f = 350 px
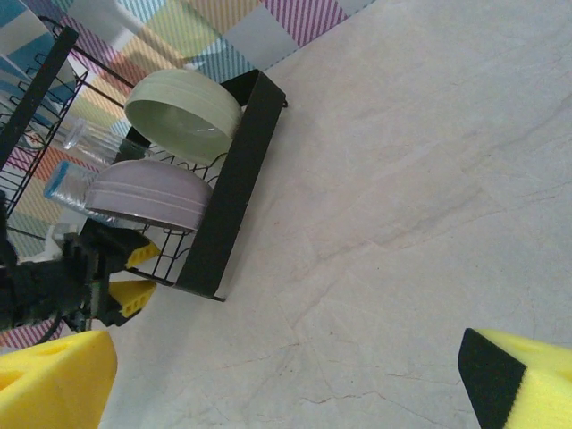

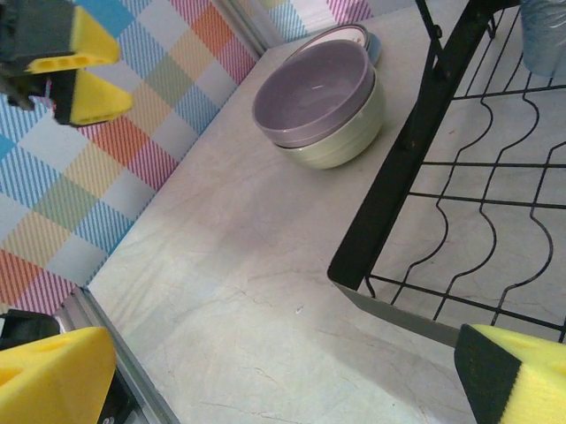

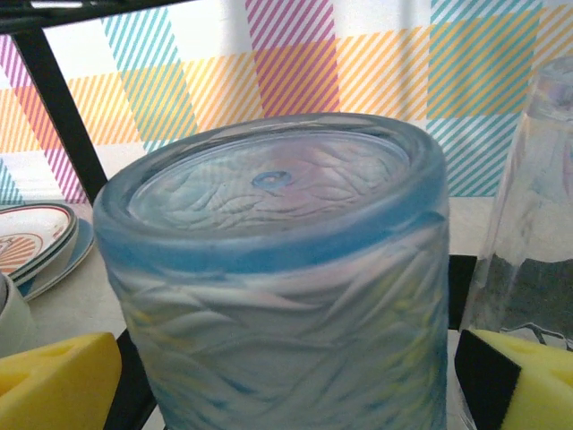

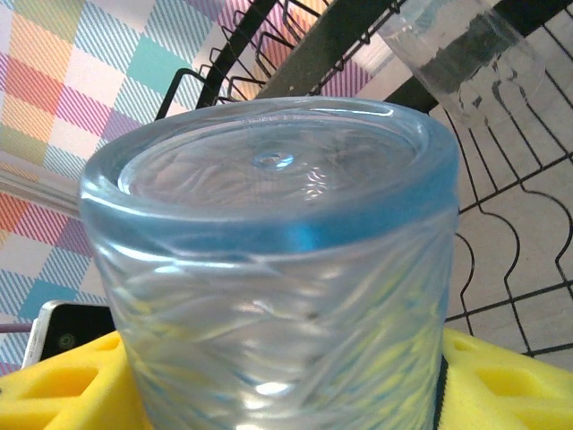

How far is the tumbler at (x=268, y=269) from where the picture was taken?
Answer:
About 6.2 centimetres
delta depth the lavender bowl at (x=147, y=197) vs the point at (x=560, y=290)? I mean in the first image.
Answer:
About 14.1 centimetres
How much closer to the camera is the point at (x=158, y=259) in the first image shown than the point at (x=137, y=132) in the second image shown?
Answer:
22.1 centimetres
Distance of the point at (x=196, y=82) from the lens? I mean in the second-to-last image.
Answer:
About 40.3 centimetres
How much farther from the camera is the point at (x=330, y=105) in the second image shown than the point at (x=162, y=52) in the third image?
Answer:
6.4 centimetres
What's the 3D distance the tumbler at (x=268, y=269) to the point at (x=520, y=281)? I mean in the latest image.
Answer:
About 28.1 centimetres
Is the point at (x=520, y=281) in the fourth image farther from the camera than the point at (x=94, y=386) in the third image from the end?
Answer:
Yes
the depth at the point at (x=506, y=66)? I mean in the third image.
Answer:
About 32.1 centimetres
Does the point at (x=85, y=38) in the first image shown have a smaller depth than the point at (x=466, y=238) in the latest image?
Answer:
No
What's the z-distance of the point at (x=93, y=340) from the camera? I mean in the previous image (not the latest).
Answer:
About 8.3 centimetres
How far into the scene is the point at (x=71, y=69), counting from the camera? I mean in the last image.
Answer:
About 62.0 centimetres
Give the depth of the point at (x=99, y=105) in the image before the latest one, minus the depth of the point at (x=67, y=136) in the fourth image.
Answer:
-29.0 centimetres
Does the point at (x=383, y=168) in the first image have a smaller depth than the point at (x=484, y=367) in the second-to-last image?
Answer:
No
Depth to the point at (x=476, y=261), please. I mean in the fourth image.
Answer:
About 30.3 centimetres
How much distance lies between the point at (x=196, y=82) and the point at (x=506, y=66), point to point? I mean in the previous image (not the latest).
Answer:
About 31.6 centimetres
